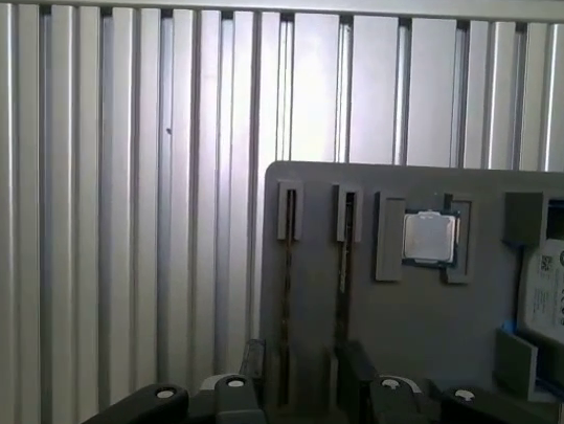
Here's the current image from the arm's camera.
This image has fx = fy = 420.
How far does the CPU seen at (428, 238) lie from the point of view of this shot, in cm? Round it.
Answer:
Seen from the camera, the CPU seen at (428, 238) lies at a depth of 27 centimetres.
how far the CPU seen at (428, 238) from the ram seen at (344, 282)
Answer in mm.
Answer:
Straight-line distance, the CPU seen at (428, 238) to the ram seen at (344, 282): 61 millimetres.
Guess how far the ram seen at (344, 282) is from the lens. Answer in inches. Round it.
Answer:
The ram seen at (344, 282) is at a depth of 11 inches.
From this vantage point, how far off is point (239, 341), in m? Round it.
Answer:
From the viewpoint of this photo, point (239, 341) is 0.28 metres away.
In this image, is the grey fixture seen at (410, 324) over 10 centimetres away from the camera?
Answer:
Yes
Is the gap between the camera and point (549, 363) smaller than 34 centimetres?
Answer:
Yes
